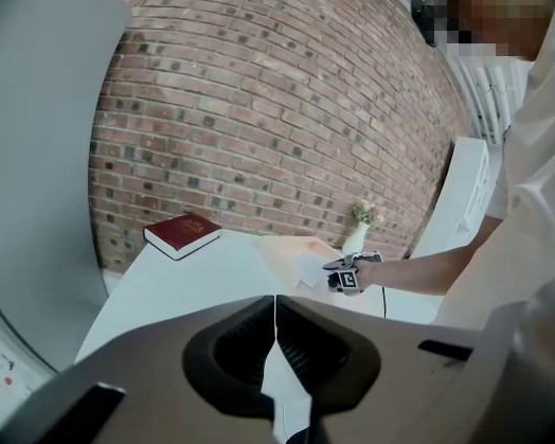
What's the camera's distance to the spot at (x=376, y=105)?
0.680 m

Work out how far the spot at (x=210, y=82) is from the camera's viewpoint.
0.474 m

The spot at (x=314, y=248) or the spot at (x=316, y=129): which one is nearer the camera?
The spot at (x=316, y=129)

